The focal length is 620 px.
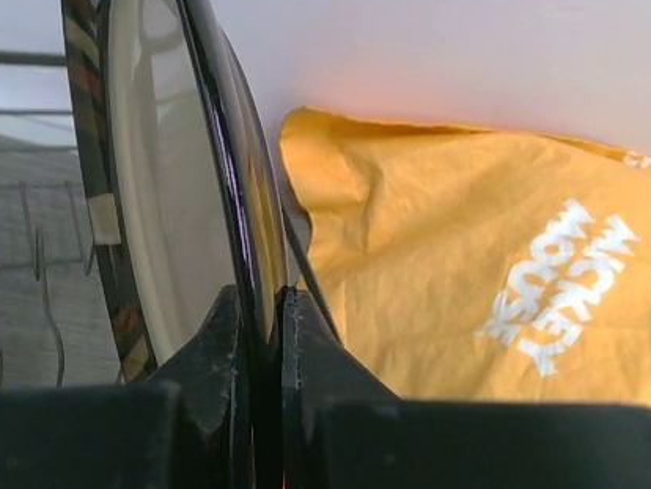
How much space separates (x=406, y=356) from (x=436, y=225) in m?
0.105

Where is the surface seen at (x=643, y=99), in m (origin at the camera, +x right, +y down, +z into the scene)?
(0.241, -0.110, 0.478)

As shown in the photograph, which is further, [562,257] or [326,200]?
[326,200]

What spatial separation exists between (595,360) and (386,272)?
0.463ft

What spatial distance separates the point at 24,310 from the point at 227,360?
32.1 cm

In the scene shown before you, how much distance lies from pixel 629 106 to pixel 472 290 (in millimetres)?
212

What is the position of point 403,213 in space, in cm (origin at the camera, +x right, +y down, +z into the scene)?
(5.8, -2.4, 47.1)

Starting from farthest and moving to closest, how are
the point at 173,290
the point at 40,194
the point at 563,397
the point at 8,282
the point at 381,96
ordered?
the point at 381,96 → the point at 40,194 → the point at 8,282 → the point at 563,397 → the point at 173,290

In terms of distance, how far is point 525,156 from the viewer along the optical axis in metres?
0.456

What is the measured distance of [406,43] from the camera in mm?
429

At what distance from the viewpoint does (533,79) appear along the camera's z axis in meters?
0.458

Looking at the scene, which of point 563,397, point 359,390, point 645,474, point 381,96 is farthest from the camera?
point 381,96

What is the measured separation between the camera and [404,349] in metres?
0.396

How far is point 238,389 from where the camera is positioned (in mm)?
92

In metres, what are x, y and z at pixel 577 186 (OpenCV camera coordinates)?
(0.170, -0.040, 0.426)

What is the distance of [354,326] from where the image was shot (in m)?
0.419

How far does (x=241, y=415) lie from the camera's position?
9.3cm

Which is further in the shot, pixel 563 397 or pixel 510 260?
pixel 510 260

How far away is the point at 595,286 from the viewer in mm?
374

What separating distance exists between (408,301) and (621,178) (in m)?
0.173

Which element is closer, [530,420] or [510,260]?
[530,420]

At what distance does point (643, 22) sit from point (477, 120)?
127 mm

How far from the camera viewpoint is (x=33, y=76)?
42.8 cm
